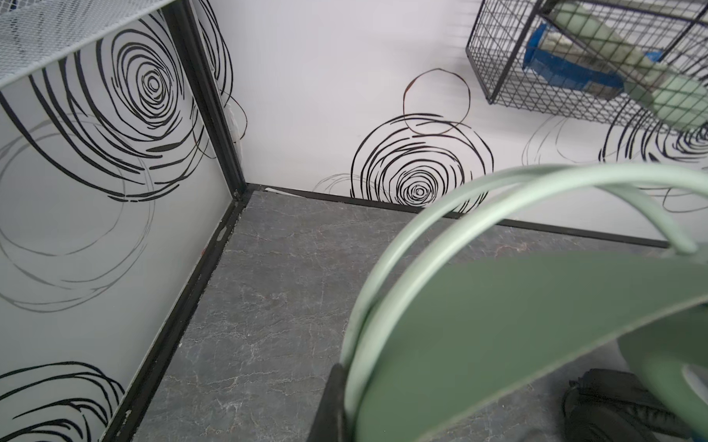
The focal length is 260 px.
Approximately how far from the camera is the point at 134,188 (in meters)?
0.368

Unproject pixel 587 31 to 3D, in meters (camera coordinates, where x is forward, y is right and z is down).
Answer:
(0.225, 0.198, -0.151)

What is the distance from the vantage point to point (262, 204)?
576mm

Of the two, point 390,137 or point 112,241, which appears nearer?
point 112,241

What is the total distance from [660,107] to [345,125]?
16.68 inches

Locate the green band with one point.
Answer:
[507,312]

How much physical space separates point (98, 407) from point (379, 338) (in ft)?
1.606

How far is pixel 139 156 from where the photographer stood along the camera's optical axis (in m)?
0.372

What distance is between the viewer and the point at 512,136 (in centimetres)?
50.7

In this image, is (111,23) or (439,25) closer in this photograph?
(111,23)

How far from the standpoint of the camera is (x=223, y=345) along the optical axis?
393 mm

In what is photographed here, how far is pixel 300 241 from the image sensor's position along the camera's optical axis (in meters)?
0.523

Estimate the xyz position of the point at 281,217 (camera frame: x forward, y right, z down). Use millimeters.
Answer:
(557, -156, -6)

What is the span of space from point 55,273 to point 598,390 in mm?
665

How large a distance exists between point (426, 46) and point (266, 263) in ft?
1.445

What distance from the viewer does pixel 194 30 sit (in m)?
0.410

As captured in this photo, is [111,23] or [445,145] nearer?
[111,23]

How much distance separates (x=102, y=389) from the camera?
346 millimetres
